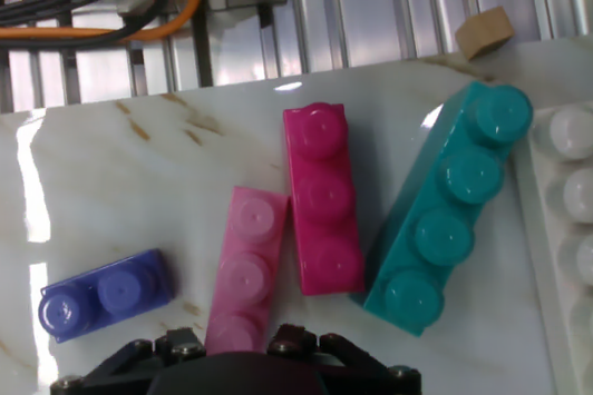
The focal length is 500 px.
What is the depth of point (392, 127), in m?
0.289
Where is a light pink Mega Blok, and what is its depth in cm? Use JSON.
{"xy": [258, 206], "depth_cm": 24.9}
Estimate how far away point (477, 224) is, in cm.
28.3
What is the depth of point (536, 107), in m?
0.287
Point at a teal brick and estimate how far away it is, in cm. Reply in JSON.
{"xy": [424, 244], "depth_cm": 22.9}
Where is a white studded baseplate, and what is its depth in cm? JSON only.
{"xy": [557, 151], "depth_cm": 24.6}
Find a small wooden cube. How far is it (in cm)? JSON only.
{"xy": [485, 31], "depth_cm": 27.2}
